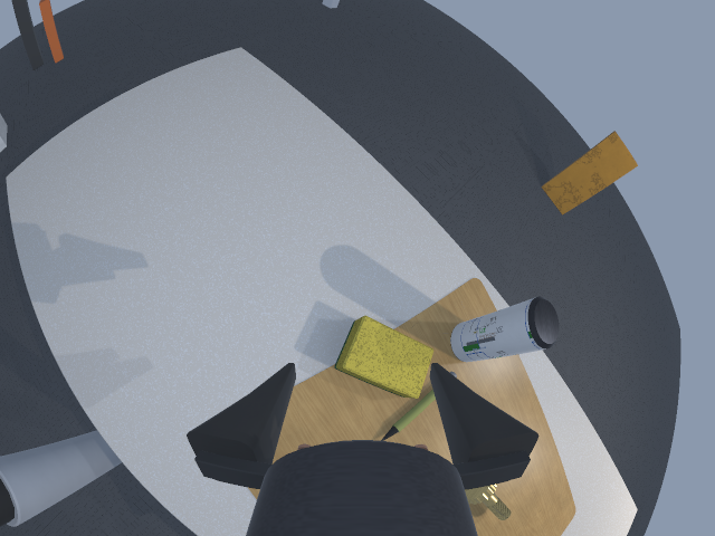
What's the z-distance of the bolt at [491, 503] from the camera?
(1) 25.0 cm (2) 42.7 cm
1
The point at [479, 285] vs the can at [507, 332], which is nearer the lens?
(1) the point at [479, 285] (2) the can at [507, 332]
2
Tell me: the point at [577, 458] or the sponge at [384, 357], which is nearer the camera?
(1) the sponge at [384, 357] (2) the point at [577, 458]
1
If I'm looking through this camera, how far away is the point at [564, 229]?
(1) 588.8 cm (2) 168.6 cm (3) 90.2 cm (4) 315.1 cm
2
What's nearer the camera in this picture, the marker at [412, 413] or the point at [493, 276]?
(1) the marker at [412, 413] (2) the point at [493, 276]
1
